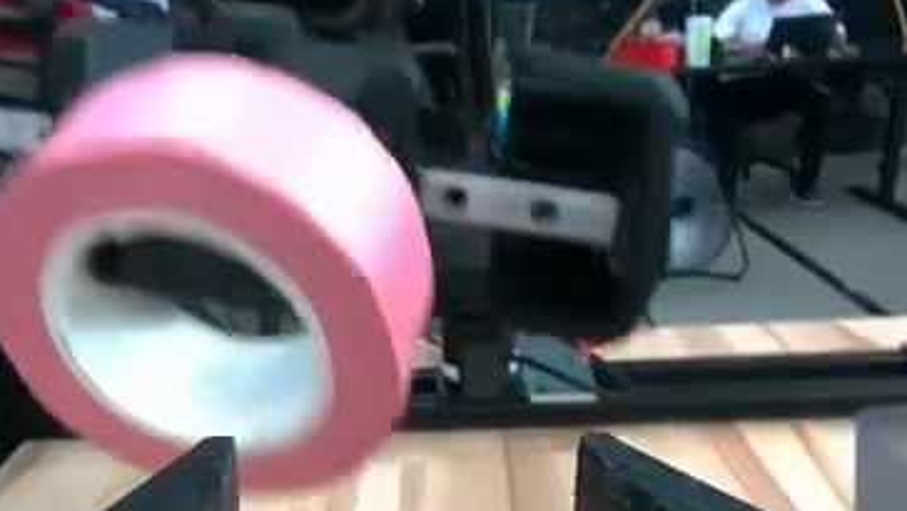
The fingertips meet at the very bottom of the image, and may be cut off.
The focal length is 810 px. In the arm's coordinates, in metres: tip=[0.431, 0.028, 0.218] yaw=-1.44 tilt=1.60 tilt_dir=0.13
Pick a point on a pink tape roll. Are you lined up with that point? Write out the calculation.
Pink tape roll: at (205, 150)
Spot straight below the gripper: (425, 485)
Gap right in the image ≈ -0.021 m
Gap up in the image ≈ -0.002 m
Image right, in the arm's axes = (cos(yaw), sin(yaw)) = (cos(-1.44), sin(-1.44)) = (0.130, -0.991)
Image up, in the arm's axes = (-sin(yaw), cos(yaw)) = (0.991, 0.130)
Move = gap right * image right + gap up * image up = -0.021 * (0.130, -0.991) + (-0.002) * (0.991, 0.130) = (-0.005, 0.021) m
New position = tip + move = (0.431, 0.028) + (-0.005, 0.021) = (0.426, 0.049) m
Distance to move = sqrt((-0.005)^2 + 0.021^2) = 0.022 m
Lined up (within 0.02 m)? 0.022 >= 0.02, so no
